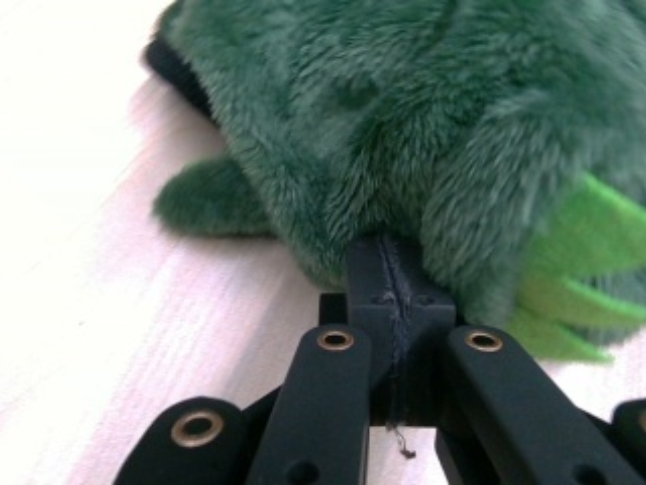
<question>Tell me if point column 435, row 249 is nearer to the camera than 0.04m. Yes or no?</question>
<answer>No.</answer>
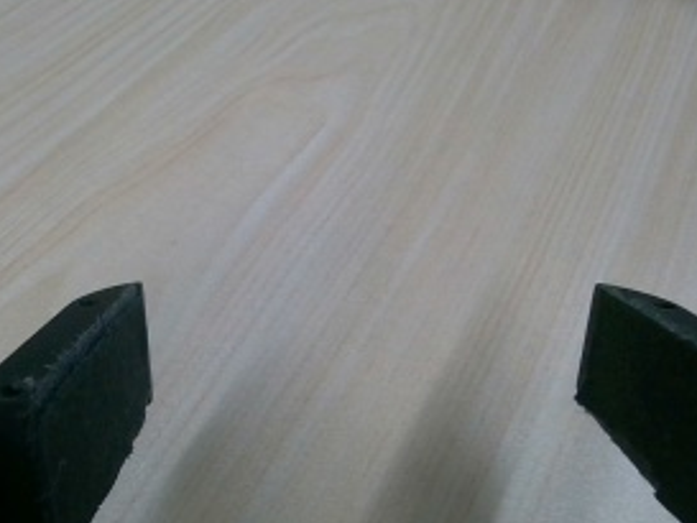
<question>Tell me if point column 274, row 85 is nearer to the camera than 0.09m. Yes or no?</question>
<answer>No.</answer>
